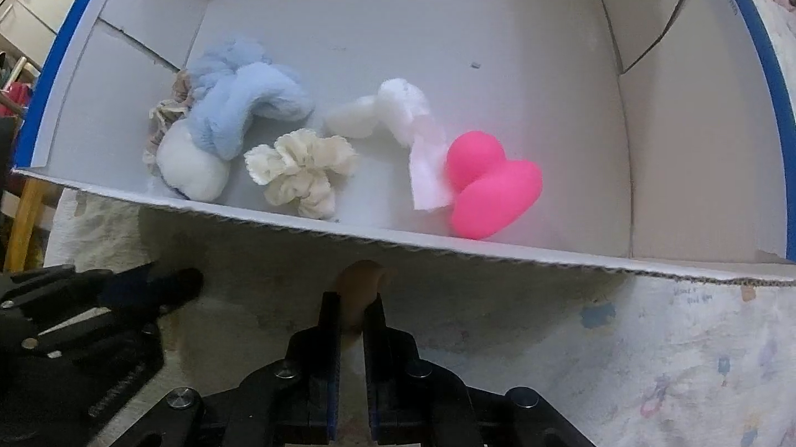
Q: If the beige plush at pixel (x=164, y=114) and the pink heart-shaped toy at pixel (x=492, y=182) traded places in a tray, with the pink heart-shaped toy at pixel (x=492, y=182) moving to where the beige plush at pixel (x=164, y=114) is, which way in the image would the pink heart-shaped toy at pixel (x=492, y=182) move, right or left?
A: left
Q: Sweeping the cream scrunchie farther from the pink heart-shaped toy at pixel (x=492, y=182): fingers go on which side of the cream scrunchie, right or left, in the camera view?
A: right
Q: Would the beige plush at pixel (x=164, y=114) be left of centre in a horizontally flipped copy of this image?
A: no
